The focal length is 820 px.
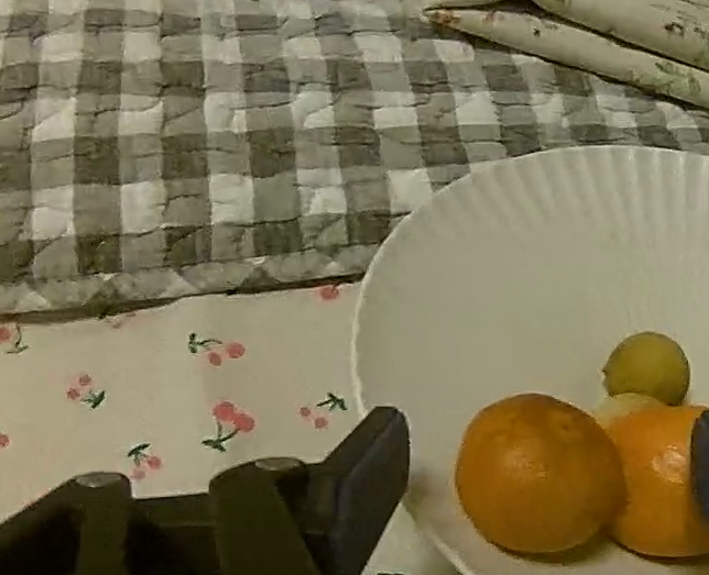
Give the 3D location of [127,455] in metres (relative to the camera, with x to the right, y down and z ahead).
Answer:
(-0.068, 0.049, 0.230)

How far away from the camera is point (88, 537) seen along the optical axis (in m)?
0.09

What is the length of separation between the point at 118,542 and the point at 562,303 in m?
0.20

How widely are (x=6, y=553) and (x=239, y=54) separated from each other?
251mm

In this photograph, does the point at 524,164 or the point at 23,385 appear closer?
the point at 23,385

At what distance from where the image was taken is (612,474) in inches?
6.75

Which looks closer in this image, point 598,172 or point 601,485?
point 601,485

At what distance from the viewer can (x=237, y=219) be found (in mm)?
274

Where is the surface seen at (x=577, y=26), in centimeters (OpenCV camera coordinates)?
(9.1, -11.0, 32.4)

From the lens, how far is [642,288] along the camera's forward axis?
0.27 meters

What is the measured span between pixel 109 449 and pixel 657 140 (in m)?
0.24

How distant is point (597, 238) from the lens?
0.911 feet

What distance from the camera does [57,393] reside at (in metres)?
0.24

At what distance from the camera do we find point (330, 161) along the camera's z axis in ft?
0.93

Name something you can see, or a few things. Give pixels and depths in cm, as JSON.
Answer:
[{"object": "plate", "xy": [563, 243], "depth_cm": 27.4}]

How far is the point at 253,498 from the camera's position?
0.10 m

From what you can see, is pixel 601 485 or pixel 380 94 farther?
pixel 380 94

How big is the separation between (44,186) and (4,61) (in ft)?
0.19
